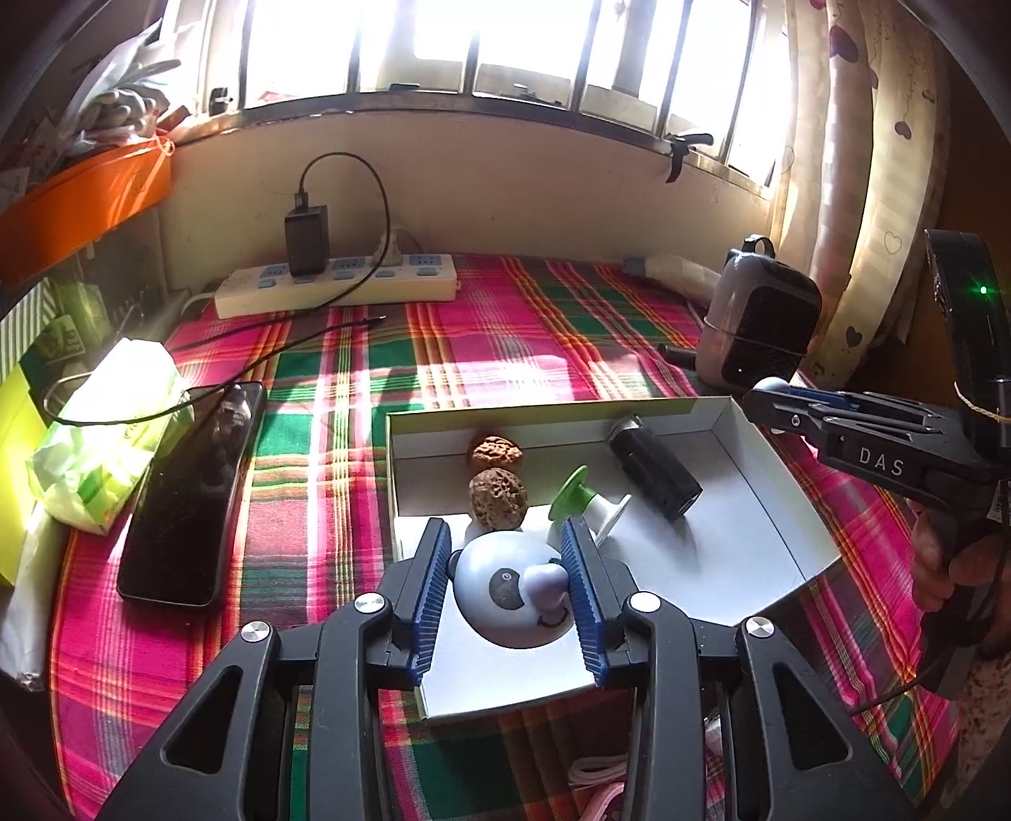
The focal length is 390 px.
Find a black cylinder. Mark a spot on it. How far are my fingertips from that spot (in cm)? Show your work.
Where the fingertips would meet: at (504, 530), depth ≈ 13.1 cm
Black cylinder: at (654, 468), depth ≈ 21.0 cm
Forward = object depth − fingertip depth = 21.0 − 13.1 = 7.9 cm
Right of the fingertips ≈ 8.6 cm
Down from the fingertips ≈ -1.2 cm
Distance = √(forward² + right² + down²) = √(7.9² + 8.6² + (-1.2)²) = 11.7 cm
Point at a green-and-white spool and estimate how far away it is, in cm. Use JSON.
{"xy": [585, 499], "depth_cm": 18.6}
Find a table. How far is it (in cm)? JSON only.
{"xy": [443, 354], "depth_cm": 29.9}
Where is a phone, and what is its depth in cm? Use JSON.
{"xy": [190, 493], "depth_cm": 17.1}
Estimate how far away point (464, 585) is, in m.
0.107
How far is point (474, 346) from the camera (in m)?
0.313
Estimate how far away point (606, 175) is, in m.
0.437
